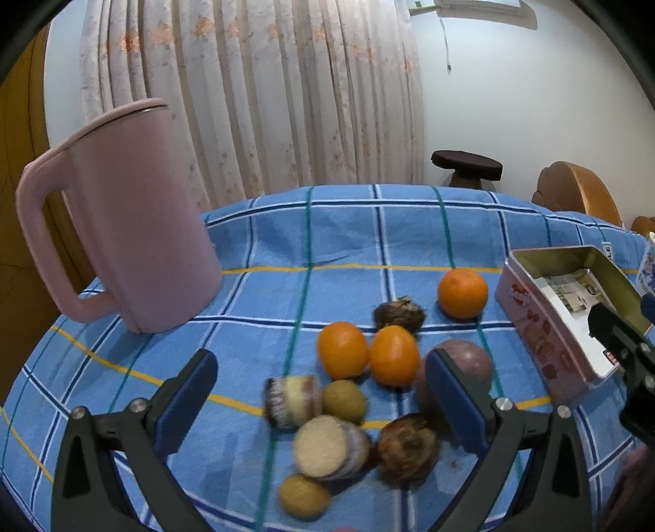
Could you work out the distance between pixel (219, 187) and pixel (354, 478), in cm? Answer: 95.0 cm.
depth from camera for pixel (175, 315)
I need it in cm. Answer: 21.6 cm.
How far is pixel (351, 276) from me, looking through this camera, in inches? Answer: 9.7 in.
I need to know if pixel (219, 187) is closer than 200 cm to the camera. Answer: Yes.
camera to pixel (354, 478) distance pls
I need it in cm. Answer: 10.7 cm.
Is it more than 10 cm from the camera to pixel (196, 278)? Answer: Yes.
